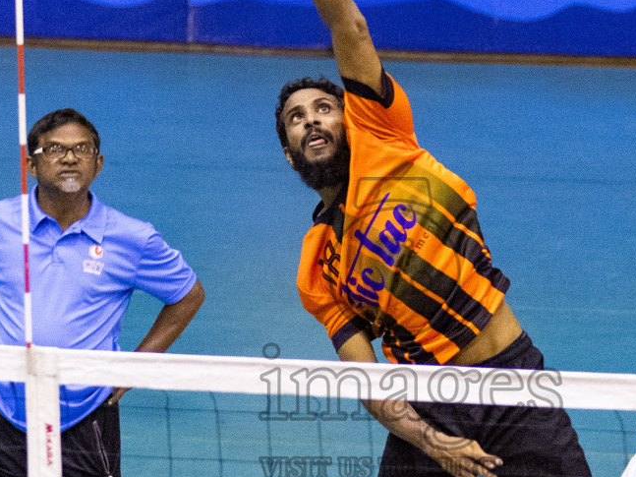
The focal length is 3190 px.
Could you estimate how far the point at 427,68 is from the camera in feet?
103

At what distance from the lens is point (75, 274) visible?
10.5m

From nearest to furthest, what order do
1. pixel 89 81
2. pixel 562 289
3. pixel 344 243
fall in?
1. pixel 344 243
2. pixel 562 289
3. pixel 89 81

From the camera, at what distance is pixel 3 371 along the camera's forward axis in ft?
26.0

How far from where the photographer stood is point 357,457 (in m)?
14.8

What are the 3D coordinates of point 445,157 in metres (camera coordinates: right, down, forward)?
(1.01, -0.64, 25.21)

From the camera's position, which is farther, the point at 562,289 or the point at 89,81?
the point at 89,81

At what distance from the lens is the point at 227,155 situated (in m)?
25.3

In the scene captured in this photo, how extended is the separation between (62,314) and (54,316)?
0.03 metres

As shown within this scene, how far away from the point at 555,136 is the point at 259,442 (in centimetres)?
1142

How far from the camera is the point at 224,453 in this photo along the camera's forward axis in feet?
50.4

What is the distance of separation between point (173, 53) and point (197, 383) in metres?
24.7

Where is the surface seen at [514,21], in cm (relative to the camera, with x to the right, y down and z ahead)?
(195, -216, 3175)

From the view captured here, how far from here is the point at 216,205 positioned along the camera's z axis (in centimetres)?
2303

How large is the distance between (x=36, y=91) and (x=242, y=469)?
545 inches

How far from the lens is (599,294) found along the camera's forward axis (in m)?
19.7

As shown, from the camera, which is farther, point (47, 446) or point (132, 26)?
point (132, 26)

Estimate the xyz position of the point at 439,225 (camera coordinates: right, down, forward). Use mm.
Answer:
(351, -37, 9209)

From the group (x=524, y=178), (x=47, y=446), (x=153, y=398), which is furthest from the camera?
(x=524, y=178)

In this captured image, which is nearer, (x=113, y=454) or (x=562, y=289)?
(x=113, y=454)

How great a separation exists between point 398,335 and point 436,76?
835 inches

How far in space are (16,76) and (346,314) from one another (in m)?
19.8

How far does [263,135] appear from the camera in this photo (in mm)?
26559
